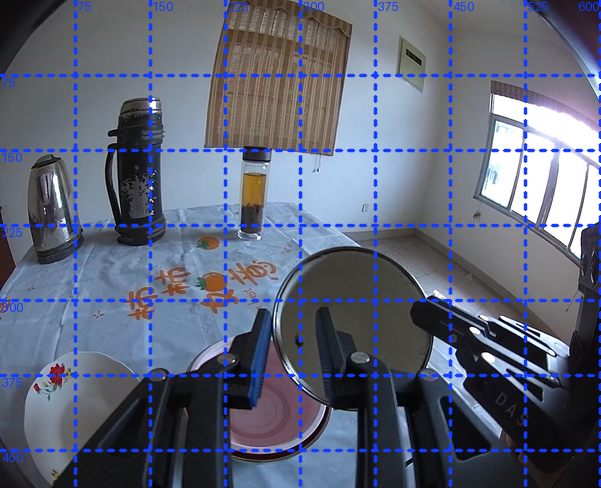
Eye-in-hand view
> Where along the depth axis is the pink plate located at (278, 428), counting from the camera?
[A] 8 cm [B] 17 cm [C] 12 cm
[B]
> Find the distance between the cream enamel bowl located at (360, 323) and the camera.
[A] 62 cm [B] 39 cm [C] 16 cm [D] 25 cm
[C]
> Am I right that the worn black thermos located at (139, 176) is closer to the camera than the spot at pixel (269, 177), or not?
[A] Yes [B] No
[A]
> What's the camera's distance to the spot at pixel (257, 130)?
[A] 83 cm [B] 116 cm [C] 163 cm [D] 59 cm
[C]
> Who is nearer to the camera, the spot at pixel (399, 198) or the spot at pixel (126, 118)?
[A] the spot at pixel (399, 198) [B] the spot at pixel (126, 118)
[B]
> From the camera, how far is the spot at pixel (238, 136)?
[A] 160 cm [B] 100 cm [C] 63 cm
[A]
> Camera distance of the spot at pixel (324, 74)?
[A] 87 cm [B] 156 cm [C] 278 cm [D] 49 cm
[B]
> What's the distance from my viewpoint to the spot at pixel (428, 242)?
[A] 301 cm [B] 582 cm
[A]
